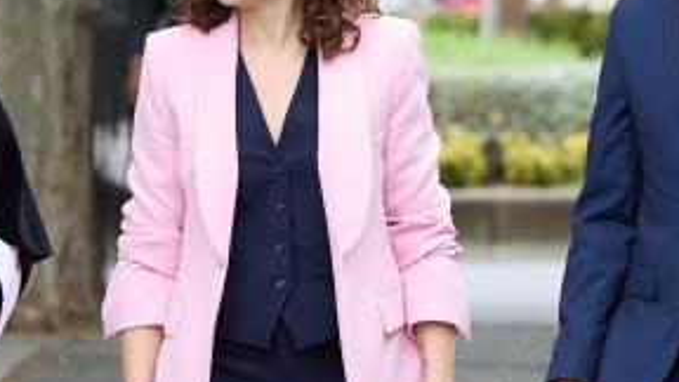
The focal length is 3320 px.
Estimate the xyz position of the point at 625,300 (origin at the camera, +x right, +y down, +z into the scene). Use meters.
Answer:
(0.51, 0.20, 5.91)

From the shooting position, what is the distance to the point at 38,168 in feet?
46.9

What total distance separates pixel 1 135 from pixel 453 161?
15.9 metres

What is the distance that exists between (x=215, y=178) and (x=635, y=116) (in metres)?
0.79

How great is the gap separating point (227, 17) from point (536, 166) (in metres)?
16.1

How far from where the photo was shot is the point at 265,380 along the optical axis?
5668mm

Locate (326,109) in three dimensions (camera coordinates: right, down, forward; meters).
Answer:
(-0.02, -0.14, 5.69)

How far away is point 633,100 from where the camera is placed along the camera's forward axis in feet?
19.3

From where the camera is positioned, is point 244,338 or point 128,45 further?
point 128,45

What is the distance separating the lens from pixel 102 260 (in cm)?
1484

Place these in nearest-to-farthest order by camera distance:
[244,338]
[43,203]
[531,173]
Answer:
[244,338] → [43,203] → [531,173]

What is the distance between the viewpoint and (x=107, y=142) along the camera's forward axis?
14945mm

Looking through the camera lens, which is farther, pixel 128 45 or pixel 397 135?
pixel 128 45

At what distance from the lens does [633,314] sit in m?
5.88

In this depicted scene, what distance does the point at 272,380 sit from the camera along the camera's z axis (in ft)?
18.6

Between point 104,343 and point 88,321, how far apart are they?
39cm

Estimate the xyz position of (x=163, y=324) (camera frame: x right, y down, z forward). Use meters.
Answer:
(-0.30, 0.23, 5.71)

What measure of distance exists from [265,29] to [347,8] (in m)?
0.15

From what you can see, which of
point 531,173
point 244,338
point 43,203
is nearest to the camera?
point 244,338

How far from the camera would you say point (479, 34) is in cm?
3725

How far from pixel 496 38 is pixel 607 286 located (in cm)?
2764

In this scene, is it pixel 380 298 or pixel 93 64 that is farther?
pixel 93 64

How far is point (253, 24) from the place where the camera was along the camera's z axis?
5.83m
